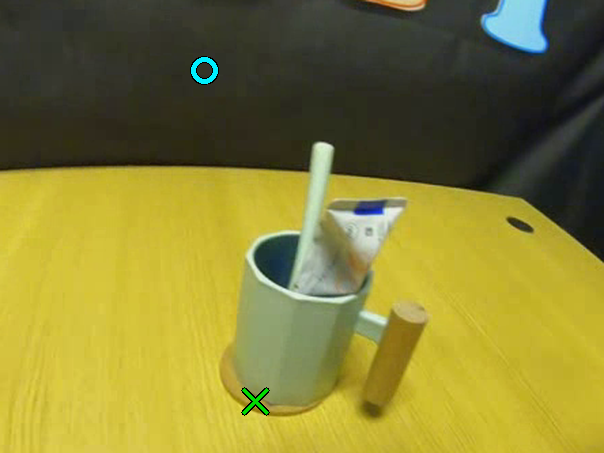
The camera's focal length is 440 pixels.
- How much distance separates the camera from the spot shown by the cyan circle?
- approximately 55.5 cm
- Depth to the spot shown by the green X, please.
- approximately 27.3 cm
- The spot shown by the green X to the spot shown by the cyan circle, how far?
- approximately 48.4 cm
